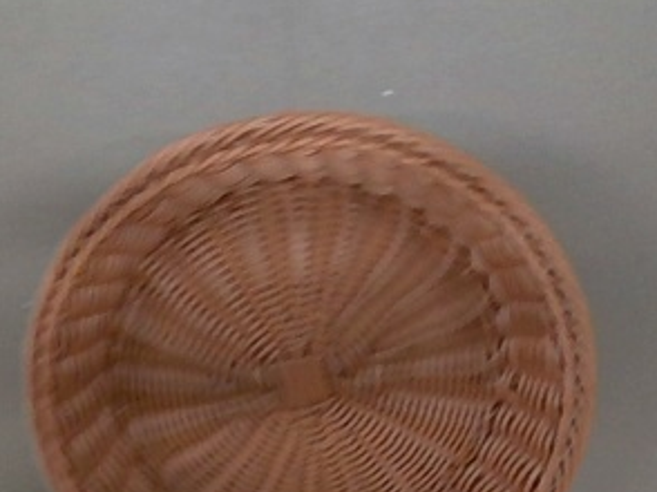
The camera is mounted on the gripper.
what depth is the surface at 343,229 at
0.469 meters.
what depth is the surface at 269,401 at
0.487 meters.
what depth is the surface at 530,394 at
0.467 meters.
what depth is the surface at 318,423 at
0.491 meters.
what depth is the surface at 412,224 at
0.469 meters.
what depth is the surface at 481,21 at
0.463 meters.
